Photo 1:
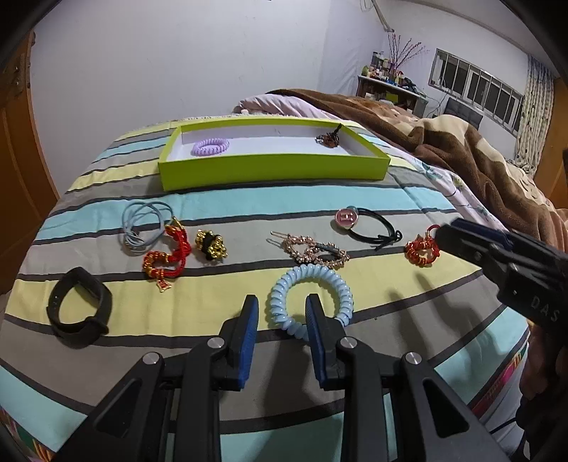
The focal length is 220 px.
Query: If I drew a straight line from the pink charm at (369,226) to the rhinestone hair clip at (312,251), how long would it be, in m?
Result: Around 0.070 meters.
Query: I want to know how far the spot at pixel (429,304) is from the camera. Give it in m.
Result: Maybe 0.138 meters.
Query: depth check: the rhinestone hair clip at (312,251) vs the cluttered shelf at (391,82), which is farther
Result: Probably the cluttered shelf.
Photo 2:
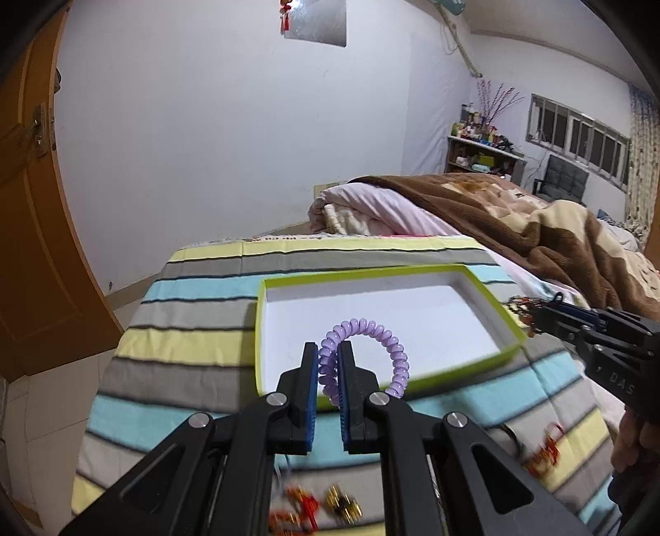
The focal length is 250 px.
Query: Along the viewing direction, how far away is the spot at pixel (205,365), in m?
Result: Depth: 0.222 meters.
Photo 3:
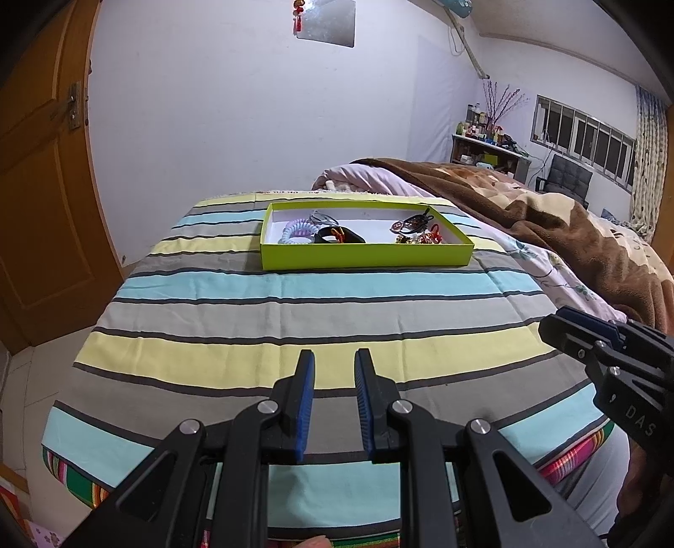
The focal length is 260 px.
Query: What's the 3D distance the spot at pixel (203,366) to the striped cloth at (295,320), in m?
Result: Around 0.092 meters, point to point.
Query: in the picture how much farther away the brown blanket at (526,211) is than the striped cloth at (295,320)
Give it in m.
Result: Approximately 0.382 meters.
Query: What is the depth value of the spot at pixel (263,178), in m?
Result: Around 1.278 meters.
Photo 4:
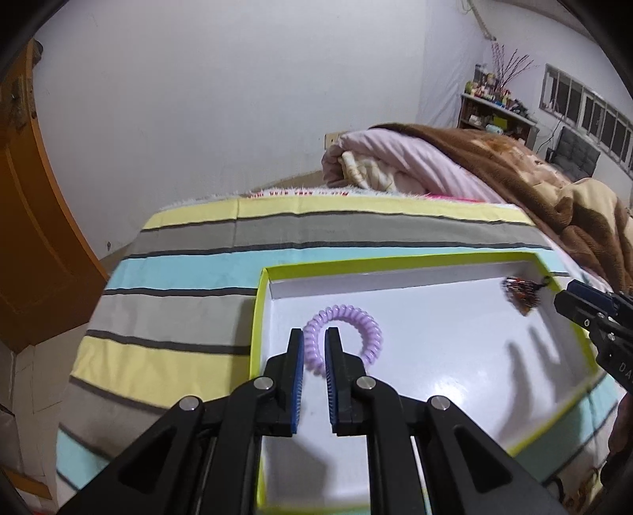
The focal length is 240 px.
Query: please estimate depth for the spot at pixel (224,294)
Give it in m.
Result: About 0.188 meters from the camera.
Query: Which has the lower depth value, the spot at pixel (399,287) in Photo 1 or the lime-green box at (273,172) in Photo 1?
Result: It looks like the spot at pixel (399,287) in Photo 1 is nearer.
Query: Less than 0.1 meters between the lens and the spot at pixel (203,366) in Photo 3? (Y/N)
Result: N
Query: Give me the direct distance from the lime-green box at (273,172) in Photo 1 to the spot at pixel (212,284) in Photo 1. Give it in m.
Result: Around 0.135 meters.
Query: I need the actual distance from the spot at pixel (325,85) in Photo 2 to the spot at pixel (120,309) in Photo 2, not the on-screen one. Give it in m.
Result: Just about 1.572 meters.
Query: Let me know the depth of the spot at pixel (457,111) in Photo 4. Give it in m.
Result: Depth: 1.535 meters.
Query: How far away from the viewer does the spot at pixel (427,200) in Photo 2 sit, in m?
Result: Depth: 0.628 meters.
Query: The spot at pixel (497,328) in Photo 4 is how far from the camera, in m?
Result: Approximately 0.158 meters.
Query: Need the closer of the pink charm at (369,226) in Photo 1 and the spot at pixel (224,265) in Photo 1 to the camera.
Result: That's the spot at pixel (224,265) in Photo 1.
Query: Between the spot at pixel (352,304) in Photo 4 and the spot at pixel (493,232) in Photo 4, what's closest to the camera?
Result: That would be the spot at pixel (352,304) in Photo 4.
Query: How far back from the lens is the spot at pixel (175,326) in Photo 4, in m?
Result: The depth is 0.166 meters.
